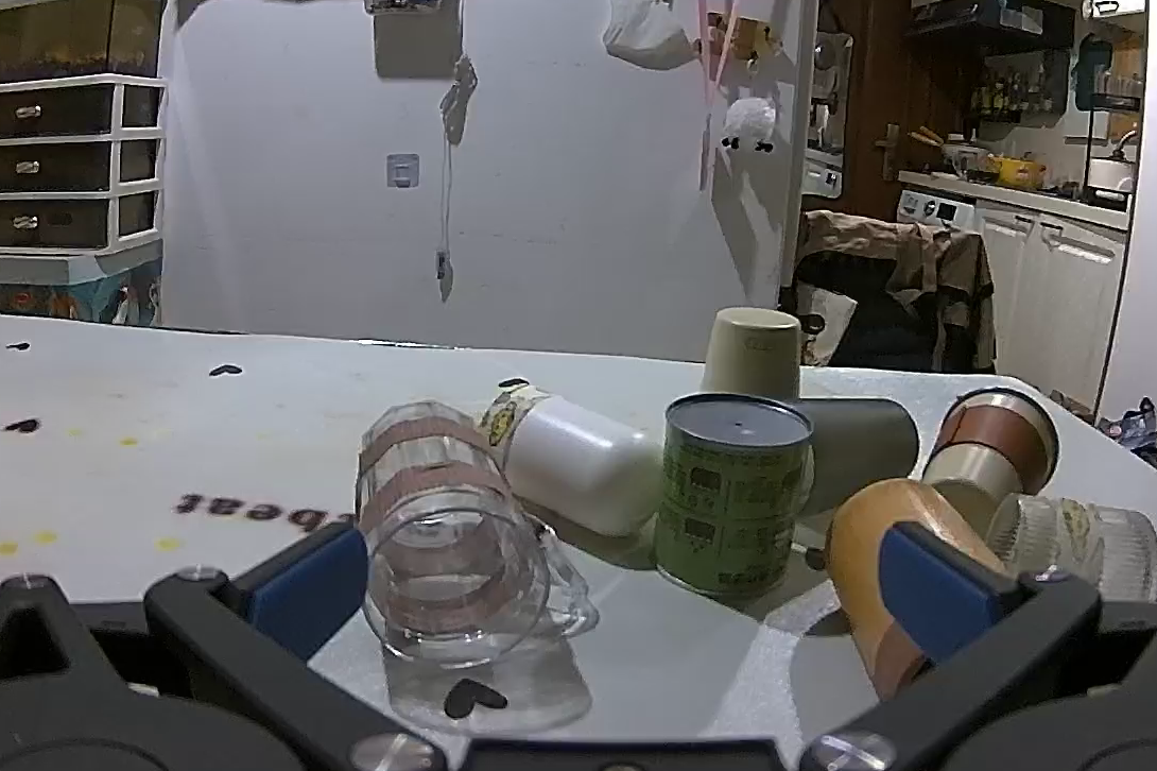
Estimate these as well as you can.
Prompt: With x increasing toward the image's left edge, which of the beige cup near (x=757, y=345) or the white bottle near (x=568, y=460) has the larger x?
Response: the white bottle

Prompt: Which object has less sideways clearance from the picture's right border, the white bottle near (x=568, y=460) or the beige cup?
Response: the beige cup

